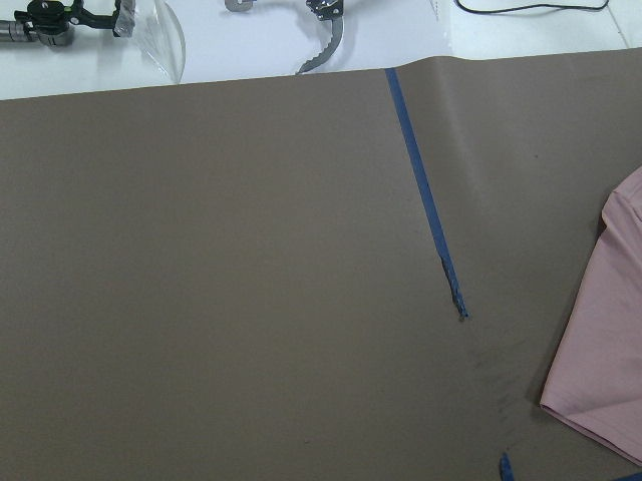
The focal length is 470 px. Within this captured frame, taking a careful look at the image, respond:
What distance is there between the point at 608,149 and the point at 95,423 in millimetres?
516

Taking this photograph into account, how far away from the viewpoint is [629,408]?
0.379 metres

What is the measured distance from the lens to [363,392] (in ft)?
1.176

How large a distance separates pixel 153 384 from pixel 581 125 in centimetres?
46.3

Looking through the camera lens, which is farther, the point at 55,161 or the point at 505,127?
the point at 505,127

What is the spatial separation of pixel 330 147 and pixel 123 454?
11.63 inches

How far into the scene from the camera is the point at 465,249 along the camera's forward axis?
16.12 inches

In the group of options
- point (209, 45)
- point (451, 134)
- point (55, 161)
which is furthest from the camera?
point (209, 45)

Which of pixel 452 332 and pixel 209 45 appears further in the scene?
pixel 209 45

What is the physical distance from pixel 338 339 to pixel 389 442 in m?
0.085

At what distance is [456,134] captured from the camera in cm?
44.8

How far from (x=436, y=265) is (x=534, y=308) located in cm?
9.0

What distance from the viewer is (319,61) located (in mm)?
564

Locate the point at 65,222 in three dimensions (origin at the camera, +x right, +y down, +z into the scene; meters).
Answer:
(-0.206, -0.016, 0.375)

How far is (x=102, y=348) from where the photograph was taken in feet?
1.138

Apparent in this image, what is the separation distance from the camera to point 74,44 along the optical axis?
544 millimetres

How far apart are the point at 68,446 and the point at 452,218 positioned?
1.145 feet

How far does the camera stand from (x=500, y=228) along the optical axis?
1.378 feet

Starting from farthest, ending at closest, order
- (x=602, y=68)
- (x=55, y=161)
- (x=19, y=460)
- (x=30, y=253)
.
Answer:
(x=602, y=68), (x=55, y=161), (x=30, y=253), (x=19, y=460)

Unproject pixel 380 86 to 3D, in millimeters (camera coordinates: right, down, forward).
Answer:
(58, -154, 457)

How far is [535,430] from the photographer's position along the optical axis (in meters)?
0.364

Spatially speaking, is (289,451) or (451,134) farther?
(451,134)

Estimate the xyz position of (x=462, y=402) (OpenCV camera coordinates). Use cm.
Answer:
(11.0, 12.4, 36.5)
